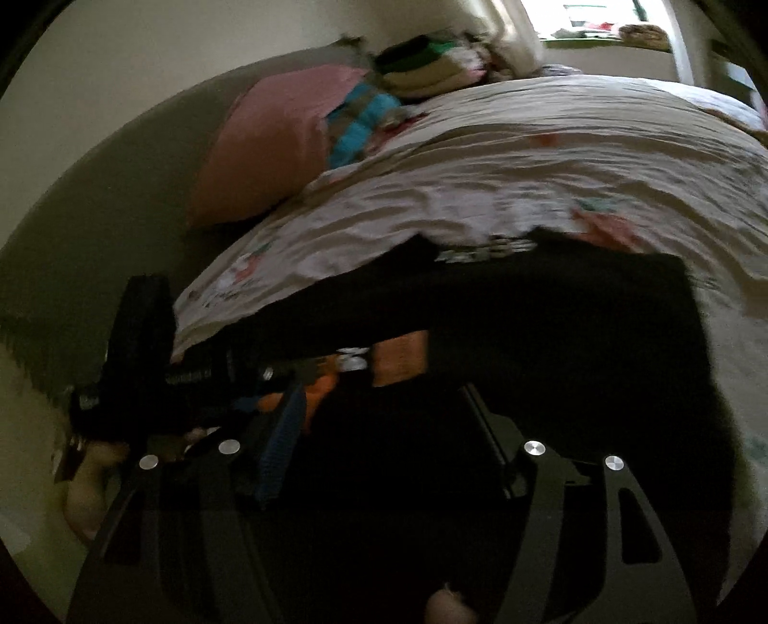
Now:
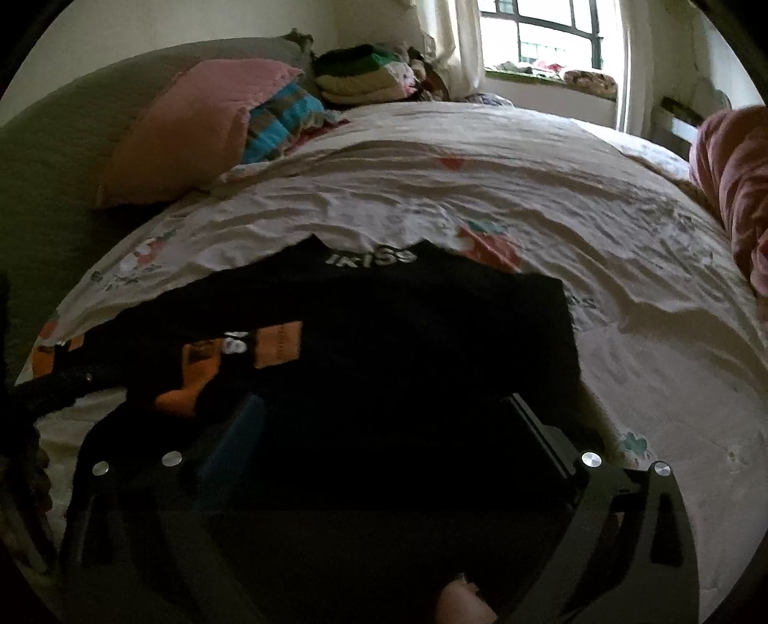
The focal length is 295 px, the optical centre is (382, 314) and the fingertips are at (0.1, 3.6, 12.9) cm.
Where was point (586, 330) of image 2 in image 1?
[711, 316]
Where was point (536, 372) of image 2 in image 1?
[673, 368]
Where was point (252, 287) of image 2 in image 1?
[363, 293]
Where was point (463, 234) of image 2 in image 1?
[576, 215]
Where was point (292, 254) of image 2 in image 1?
[399, 254]
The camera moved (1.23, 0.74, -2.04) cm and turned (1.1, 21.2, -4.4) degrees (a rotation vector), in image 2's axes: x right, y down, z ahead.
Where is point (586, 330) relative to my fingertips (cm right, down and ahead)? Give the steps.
Same point in image 1: (711, 316)
Lens distortion: too large to triangulate
Estimated depth ~ 21.6 cm
Right of the camera ~ 18.1 cm
Down from the camera ~ 1.4 cm
From the fingertips = (right, down, depth) - fingertips = (18.1, 1.4, 21.6) - (0.1, 3.6, 12.9) = (18.0, -2.2, 8.7) cm
Between the fingers? no
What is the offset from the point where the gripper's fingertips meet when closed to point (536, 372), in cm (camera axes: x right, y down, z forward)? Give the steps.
Same point in image 1: (673, 368)
Lens distortion: too large to triangulate
Estimated depth ~ 18.2 cm
Right of the camera ~ 10.7 cm
Down from the camera ~ 4.0 cm
From the fingertips = (right, down, depth) - fingertips = (10.7, 4.0, 18.2) - (0.1, 3.6, 12.9) = (10.6, 0.4, 5.3) cm
Between the fingers? no
